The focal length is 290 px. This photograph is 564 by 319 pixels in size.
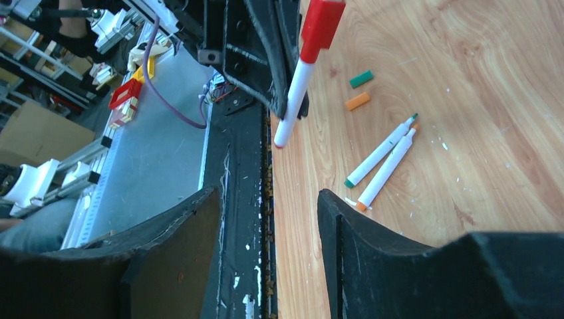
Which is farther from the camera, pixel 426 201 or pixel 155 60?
pixel 155 60

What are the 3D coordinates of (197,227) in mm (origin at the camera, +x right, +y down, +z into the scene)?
(-31, 26, 108)

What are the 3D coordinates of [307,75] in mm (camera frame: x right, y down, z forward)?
(15, -45, 155)

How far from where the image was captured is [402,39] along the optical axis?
1.248ft

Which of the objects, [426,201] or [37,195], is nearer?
[426,201]

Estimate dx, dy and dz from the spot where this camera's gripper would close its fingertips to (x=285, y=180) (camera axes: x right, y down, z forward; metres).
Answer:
(0.015, 0.012, 0.236)

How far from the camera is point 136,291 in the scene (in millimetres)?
62

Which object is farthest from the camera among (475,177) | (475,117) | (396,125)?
(396,125)

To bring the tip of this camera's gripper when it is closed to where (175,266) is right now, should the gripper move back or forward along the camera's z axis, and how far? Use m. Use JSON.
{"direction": "back", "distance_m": 0.064}

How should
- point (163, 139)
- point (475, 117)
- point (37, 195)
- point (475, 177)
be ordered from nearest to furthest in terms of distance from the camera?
point (475, 177) < point (475, 117) < point (163, 139) < point (37, 195)

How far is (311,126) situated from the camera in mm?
402

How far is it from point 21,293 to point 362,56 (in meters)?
0.432

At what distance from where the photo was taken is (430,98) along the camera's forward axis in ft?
1.054

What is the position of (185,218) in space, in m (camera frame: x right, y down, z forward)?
(-0.032, 0.021, 0.097)

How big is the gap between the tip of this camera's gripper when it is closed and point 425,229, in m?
0.191

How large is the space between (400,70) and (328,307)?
0.291 metres

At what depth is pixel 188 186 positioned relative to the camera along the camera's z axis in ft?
1.624

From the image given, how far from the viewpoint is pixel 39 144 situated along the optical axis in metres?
2.854

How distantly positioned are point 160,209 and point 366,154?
372mm

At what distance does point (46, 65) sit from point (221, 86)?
172.76 inches

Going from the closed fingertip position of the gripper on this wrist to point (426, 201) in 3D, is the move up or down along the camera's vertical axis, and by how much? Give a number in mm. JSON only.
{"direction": "down", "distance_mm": 24}

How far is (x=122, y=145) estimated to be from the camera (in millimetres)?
728

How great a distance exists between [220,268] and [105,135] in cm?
63.2

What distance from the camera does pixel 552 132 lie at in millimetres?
245

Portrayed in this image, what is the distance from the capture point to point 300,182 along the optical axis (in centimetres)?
37.0

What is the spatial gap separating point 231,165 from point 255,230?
12.5 centimetres

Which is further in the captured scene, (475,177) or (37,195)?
(37,195)
